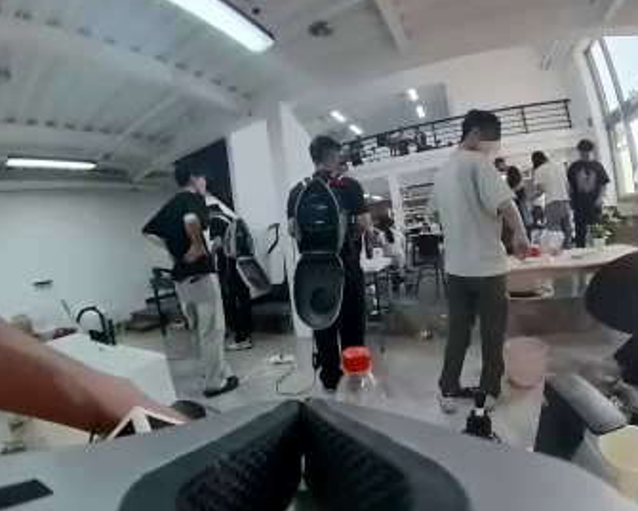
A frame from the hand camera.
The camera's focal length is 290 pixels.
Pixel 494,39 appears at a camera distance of 222.8 cm.
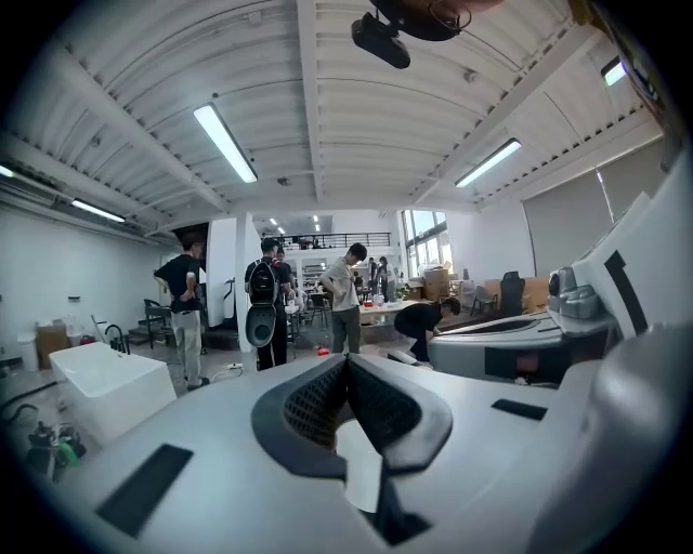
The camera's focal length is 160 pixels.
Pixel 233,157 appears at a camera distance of 136.6 cm.
